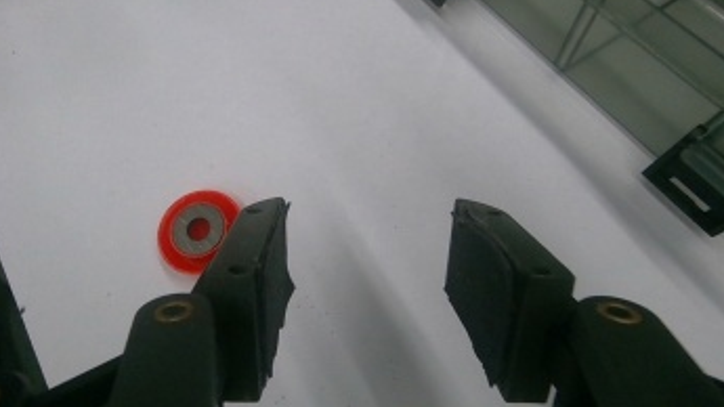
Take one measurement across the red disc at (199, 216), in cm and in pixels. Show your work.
Real size ≈ 2.7 cm
Opposite edges: (172, 264), (214, 191)
Size in pixels = sqrt((214 - 172)^2 + (264 - 191)^2) = 84 px
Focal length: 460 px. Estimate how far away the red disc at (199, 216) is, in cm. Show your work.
Distance from the camera = focal length * real size / size in pixels = 460 * 2.7 / 84 = 14.8 cm
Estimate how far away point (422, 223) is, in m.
0.15
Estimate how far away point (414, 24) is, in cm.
17.8
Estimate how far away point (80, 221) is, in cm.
16.2
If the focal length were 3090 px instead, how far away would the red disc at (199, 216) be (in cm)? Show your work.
Distance from the camera = focal length * real size / size in pixels = 3090 * 2.7 / 84 = 99.3 cm
